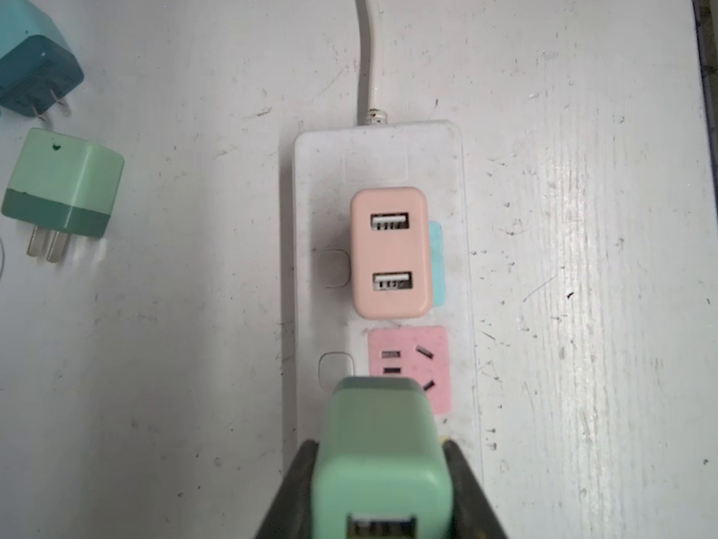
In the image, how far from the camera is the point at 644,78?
0.617ft

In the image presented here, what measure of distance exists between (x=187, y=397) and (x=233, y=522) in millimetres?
62

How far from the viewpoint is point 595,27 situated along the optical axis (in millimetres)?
191

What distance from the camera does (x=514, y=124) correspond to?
0.196 meters

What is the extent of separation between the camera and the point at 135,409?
221 millimetres

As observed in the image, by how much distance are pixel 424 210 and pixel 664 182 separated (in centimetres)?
14.5

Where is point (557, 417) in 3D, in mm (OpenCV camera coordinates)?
(95, 66, 192)

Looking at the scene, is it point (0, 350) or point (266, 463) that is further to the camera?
point (0, 350)

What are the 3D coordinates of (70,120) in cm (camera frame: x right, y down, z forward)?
(-16.7, -8.1, 23.1)

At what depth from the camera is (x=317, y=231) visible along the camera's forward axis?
179mm

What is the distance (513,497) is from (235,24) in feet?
0.897

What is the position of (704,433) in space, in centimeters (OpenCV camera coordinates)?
(16.1, 7.0, 18.3)

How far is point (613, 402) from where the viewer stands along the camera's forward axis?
18.8cm

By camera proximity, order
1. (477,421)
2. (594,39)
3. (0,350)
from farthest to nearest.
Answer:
(0,350), (594,39), (477,421)

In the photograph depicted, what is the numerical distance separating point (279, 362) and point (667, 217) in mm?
206

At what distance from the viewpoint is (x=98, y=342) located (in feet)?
0.738

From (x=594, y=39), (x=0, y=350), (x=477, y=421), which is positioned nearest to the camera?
(x=477, y=421)

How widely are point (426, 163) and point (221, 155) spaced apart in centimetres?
11.6

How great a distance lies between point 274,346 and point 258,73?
0.140 meters

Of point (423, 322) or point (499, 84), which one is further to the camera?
point (499, 84)

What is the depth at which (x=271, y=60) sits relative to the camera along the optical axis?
0.705 ft

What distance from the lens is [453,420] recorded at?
0.554 feet
